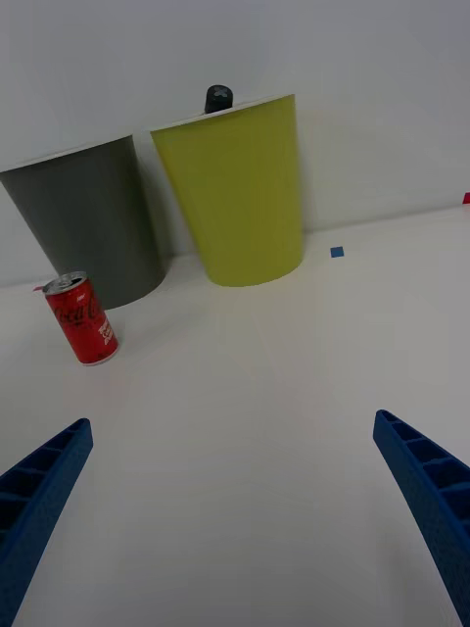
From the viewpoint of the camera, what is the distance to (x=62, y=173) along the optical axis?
476mm

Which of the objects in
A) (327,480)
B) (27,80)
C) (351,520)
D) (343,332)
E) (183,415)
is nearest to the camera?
(351,520)

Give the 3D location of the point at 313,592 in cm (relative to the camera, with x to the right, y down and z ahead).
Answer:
(4.5, 15.5, 21.1)

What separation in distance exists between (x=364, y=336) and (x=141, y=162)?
1.583 ft

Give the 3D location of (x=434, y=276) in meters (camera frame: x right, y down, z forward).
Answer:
(0.245, -0.046, 0.466)

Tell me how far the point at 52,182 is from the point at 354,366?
16.58 inches

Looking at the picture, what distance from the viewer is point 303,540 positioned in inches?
9.29

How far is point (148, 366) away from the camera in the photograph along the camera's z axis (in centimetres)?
43.9

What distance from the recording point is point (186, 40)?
55.0 cm

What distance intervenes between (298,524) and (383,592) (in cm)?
5.8

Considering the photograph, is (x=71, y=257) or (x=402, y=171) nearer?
(x=71, y=257)

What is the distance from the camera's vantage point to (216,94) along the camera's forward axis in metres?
0.41

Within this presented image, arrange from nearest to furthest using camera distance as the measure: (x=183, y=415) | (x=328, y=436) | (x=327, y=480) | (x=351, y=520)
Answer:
(x=351, y=520), (x=327, y=480), (x=328, y=436), (x=183, y=415)

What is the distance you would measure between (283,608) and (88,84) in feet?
2.29

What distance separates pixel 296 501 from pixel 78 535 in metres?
0.16

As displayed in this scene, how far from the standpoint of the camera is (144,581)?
0.775ft

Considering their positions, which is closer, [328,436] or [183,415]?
[328,436]

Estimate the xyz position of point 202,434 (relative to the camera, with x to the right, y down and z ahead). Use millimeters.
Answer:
(-27, 103, 330)

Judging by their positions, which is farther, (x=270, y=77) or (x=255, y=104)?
(x=270, y=77)

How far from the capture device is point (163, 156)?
499 millimetres

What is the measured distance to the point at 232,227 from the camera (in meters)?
0.51

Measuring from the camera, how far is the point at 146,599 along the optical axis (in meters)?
0.23

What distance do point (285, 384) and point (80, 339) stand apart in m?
0.24
